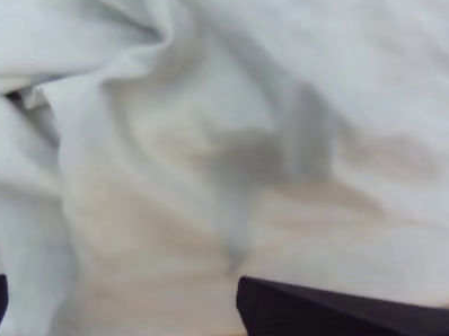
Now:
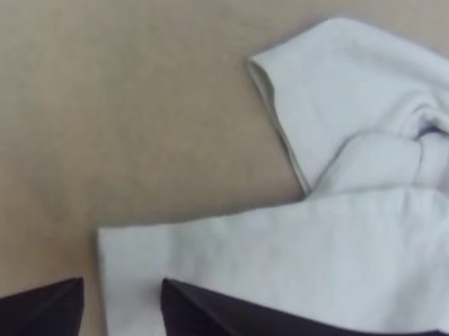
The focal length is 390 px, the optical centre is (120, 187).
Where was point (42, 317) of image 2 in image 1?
on the gripper
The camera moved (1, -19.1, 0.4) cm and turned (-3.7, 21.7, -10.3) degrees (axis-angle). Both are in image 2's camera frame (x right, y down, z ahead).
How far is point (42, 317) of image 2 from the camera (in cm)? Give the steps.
In image 1: it moves with the camera, so can't triangulate
Depth ≈ 7.2 cm
